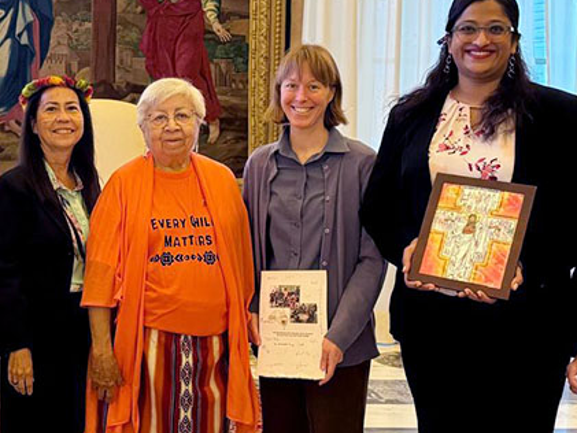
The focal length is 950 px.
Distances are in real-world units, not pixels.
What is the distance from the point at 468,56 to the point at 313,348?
0.93 metres

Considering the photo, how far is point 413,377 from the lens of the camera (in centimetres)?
274

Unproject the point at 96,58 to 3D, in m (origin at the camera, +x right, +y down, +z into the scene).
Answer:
(-1.44, -1.19, 6.99)

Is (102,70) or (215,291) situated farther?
(102,70)

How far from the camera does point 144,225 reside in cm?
275

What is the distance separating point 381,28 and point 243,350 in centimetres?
481

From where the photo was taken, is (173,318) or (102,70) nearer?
(173,318)

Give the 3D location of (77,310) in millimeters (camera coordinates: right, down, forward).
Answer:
(-645, 287, 2845)

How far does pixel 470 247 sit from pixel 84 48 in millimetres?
5078

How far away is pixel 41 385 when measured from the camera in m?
2.81

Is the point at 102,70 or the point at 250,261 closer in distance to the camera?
the point at 250,261

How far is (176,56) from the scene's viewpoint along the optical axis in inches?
279

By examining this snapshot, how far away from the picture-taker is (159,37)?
704 cm

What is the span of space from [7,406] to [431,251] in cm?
133

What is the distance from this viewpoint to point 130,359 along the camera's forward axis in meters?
2.77

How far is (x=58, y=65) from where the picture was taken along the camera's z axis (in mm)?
6923

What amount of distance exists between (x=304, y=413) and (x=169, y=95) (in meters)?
1.08

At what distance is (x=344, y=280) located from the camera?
2.91 meters

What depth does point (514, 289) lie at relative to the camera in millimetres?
2560

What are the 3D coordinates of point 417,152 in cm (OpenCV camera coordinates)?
(35, -18, 271)

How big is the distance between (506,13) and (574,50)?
5.38 meters
